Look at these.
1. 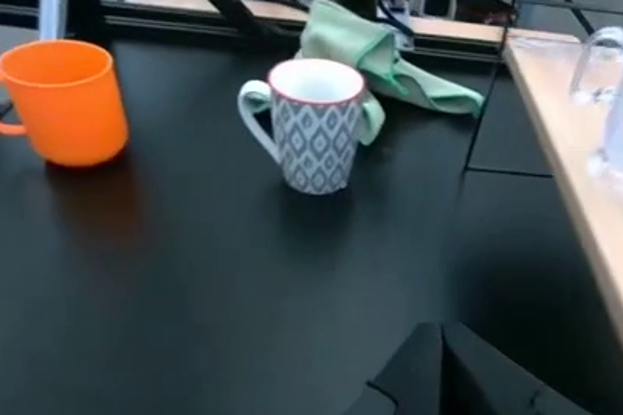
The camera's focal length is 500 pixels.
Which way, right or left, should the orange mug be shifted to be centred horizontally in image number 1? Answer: right
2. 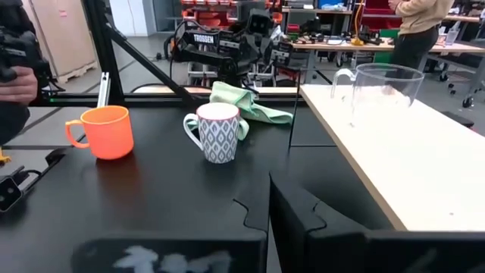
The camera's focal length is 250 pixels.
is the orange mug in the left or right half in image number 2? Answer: left
